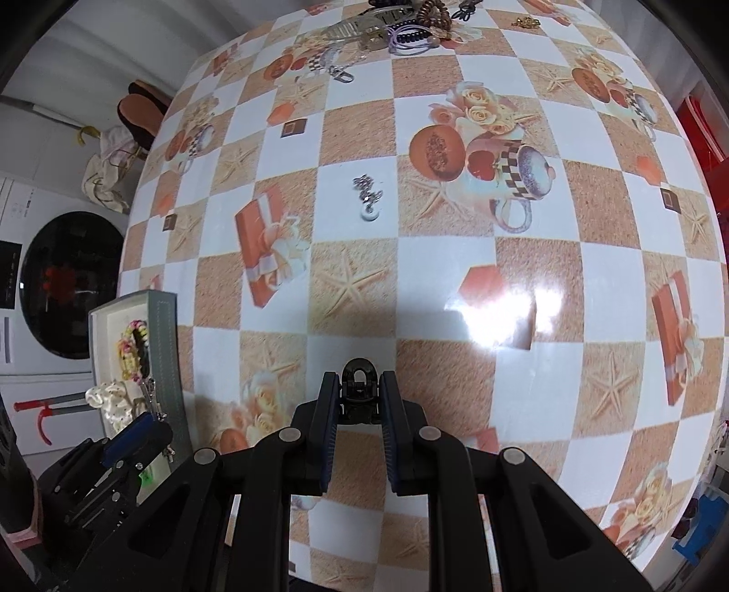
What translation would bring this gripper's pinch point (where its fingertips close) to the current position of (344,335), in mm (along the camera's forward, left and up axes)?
(59, 10, 20)

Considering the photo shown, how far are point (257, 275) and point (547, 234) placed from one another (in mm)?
217

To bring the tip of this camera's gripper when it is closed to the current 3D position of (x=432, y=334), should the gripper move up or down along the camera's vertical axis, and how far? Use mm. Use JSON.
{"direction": "up", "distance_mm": 22}

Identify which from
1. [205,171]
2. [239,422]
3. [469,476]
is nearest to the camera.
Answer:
[469,476]

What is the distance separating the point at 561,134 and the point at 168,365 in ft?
1.328

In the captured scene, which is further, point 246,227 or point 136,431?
point 246,227

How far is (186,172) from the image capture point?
0.263 metres

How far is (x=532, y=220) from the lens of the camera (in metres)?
0.152

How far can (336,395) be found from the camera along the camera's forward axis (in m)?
0.104

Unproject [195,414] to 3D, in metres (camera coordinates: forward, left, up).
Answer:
(0.233, 0.161, -0.103)

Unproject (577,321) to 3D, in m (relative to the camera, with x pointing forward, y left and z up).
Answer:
(0.140, -0.141, -0.007)

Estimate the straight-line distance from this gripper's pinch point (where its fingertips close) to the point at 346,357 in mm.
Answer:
59

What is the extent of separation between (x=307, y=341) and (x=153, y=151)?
410mm

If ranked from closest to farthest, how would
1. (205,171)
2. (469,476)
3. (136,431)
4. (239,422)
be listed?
(469,476) → (136,431) → (239,422) → (205,171)

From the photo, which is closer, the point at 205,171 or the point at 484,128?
the point at 484,128

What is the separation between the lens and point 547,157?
0.147 m

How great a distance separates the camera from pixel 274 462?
2.43 inches

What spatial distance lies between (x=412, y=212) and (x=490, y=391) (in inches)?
5.00

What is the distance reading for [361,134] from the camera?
0.194m

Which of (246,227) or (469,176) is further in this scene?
(246,227)

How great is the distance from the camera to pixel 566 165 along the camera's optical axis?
142 mm

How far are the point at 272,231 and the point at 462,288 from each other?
151 mm

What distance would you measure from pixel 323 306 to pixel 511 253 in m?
0.131

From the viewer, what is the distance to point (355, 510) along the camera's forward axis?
17.7 centimetres

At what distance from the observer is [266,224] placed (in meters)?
0.216

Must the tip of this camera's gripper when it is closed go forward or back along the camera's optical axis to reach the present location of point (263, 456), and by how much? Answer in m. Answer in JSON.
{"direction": "back", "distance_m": 0.066}

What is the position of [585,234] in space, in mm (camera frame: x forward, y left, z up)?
(138, -155, 52)
